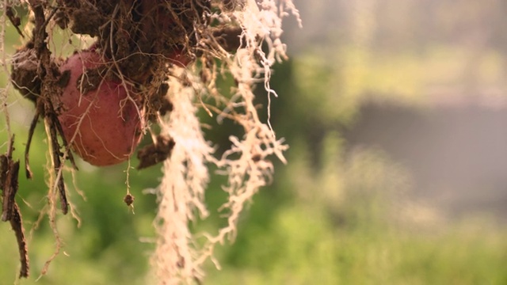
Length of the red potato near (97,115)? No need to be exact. I'd guess 6 cm.
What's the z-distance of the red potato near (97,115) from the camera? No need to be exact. Depth: 46 cm.
